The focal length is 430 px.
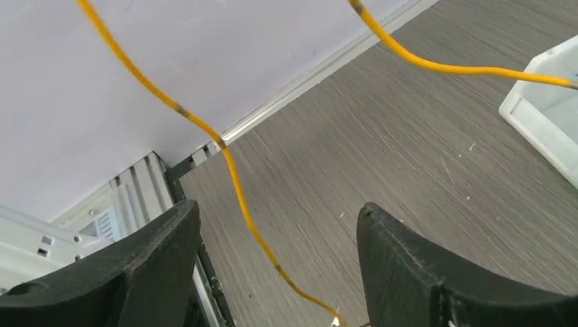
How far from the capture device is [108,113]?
640 mm

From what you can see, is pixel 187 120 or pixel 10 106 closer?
pixel 10 106

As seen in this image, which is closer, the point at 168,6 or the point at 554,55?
the point at 554,55

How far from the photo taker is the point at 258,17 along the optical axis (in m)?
0.65

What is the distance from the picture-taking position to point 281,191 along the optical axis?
560mm

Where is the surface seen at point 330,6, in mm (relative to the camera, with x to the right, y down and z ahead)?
(67, -256, 691)

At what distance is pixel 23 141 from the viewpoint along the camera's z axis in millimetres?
608

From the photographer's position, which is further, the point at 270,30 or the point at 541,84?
the point at 270,30

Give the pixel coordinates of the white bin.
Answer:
[542,109]

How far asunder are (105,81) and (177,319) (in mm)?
565

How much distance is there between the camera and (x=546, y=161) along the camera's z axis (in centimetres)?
44.3

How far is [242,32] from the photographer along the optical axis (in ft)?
2.14

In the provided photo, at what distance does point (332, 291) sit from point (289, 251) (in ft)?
0.24

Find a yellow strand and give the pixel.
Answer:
[236,173]

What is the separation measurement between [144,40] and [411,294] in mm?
593

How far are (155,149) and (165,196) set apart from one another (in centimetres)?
12.5

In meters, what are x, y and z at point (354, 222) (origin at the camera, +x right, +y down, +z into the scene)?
(0.075, 0.068, 0.491)

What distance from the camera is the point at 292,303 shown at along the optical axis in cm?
46.4

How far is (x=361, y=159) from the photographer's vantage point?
53.9cm
